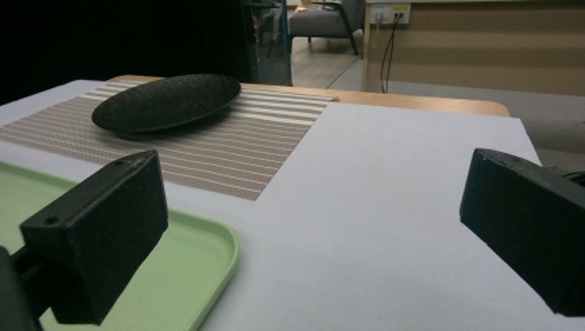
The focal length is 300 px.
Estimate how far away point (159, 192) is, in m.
0.084
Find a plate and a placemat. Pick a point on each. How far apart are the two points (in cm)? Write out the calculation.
Plate: at (167, 102), depth ≈ 46.1 cm
Placemat: at (224, 155), depth ≈ 33.7 cm
Gap across the image ≈ 14.4 cm
Depth gap = 46.1 − 33.7 = 12.4 cm
Distance = √(gap across the image² + depth gap²) = √(14.4² + 12.4²) = 19.0 cm
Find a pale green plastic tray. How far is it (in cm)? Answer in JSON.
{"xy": [167, 299], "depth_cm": 18.8}
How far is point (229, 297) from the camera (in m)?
0.192
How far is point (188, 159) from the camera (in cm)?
33.5
